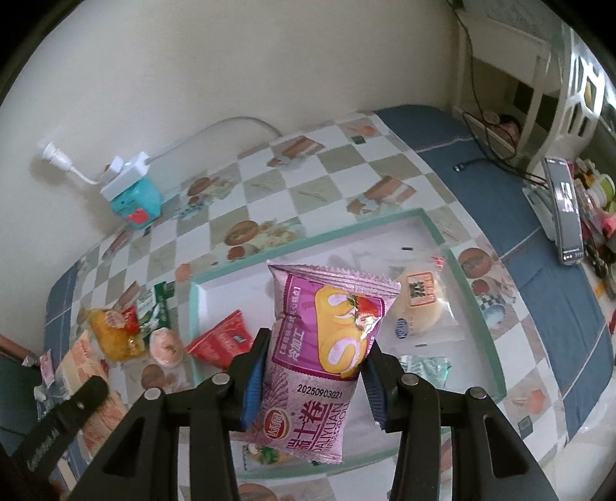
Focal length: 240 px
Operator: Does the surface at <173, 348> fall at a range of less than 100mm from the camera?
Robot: no
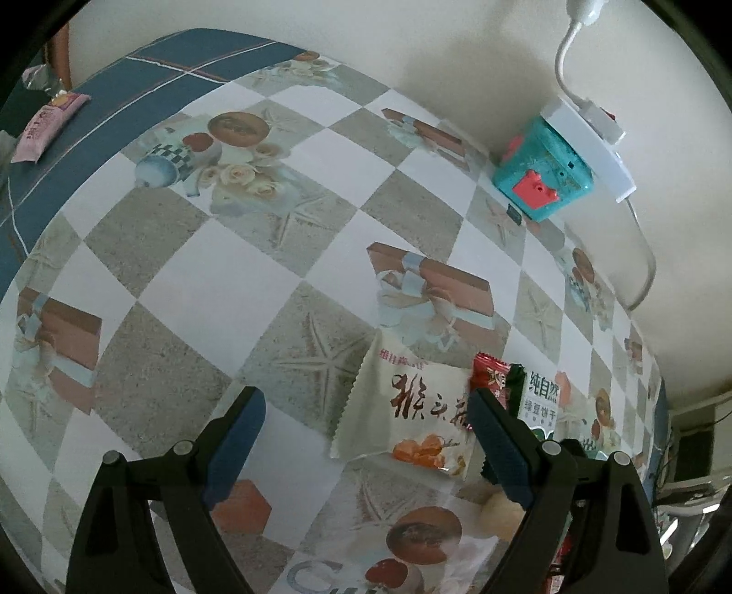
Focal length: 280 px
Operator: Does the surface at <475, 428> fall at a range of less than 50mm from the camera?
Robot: no
